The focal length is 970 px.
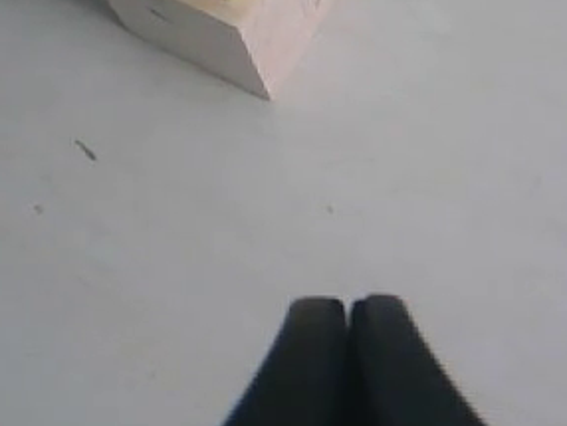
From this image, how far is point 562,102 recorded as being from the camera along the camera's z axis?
415mm

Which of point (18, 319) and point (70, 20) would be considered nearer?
point (18, 319)

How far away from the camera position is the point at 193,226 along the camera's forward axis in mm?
429

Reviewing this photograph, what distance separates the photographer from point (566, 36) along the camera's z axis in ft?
1.386

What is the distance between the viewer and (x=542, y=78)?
41.9 centimetres

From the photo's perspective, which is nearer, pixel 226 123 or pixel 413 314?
pixel 413 314

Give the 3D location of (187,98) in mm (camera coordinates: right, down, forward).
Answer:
(-44, -52, 446)

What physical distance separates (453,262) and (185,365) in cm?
11.7

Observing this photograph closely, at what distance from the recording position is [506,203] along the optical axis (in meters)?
0.407

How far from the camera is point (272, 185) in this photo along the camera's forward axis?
16.83 inches

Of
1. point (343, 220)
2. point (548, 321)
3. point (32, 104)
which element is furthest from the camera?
point (32, 104)

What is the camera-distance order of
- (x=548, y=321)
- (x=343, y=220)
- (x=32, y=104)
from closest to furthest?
(x=548, y=321) < (x=343, y=220) < (x=32, y=104)

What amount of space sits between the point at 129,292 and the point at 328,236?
0.087 metres

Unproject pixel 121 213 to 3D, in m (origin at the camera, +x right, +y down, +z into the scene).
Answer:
(-0.071, 0.000, 0.437)

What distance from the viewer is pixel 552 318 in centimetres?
39.2

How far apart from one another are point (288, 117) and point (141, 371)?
0.123m

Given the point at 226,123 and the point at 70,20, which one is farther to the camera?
the point at 70,20

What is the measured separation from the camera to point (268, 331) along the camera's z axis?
0.411m

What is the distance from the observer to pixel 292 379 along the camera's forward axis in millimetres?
97

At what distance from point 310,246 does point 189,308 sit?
2.22 inches

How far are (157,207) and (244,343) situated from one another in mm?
72

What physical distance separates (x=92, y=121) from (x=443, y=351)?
0.616ft

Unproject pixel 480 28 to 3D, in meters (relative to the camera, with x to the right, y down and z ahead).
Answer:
(0.089, -0.083, 0.430)
